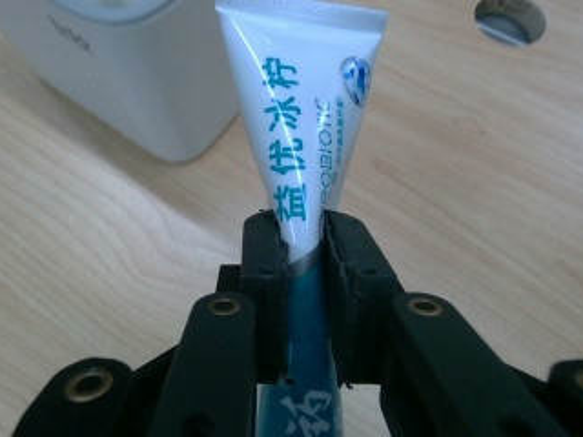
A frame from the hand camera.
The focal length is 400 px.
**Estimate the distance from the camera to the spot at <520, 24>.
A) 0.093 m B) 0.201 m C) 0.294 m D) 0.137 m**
C) 0.294 m

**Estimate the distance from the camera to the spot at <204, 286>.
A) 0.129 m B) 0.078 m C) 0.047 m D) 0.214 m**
D) 0.214 m

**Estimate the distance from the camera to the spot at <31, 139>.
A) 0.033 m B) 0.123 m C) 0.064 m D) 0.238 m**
D) 0.238 m

